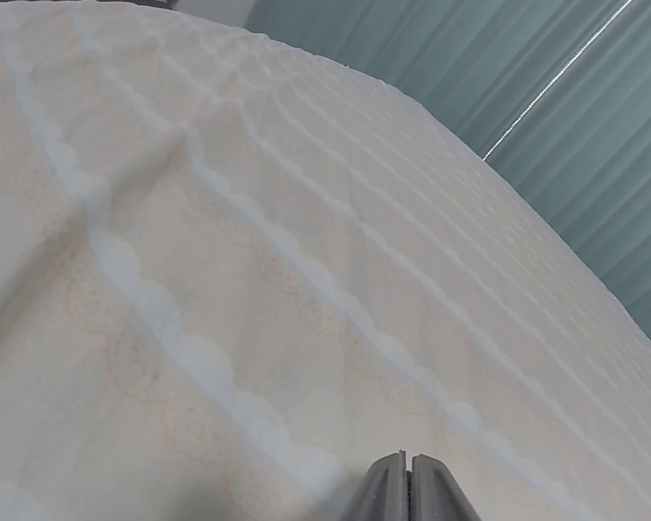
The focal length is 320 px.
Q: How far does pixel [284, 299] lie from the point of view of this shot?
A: about 151mm
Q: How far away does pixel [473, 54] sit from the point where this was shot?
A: about 1229mm
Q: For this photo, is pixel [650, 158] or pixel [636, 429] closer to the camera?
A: pixel [636, 429]
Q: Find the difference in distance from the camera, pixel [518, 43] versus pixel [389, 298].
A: about 912mm
